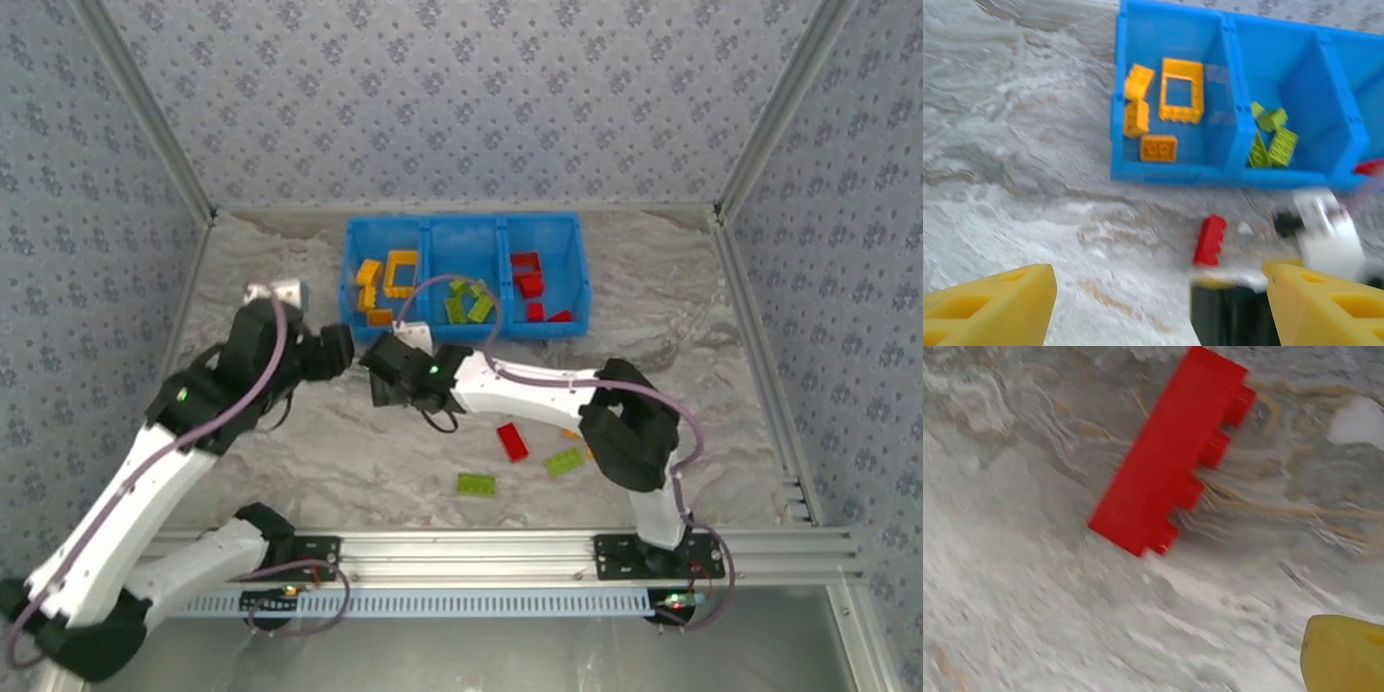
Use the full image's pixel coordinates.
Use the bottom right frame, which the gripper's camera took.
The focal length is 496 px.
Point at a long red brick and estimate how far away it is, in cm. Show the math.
Location: (1175, 450)
Opposite edges: (1122, 546), (1230, 360)
Size in pixels = √((1230 − 1122)² + (546 − 360)²) = 215 px
True size ≈ 6.3 cm
Depth = focal length × true size / size in pixels = 496 × 6.3 / 215 = 14.5 cm
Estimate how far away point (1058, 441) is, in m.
0.18
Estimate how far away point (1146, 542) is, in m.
0.14
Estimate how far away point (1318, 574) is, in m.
0.16
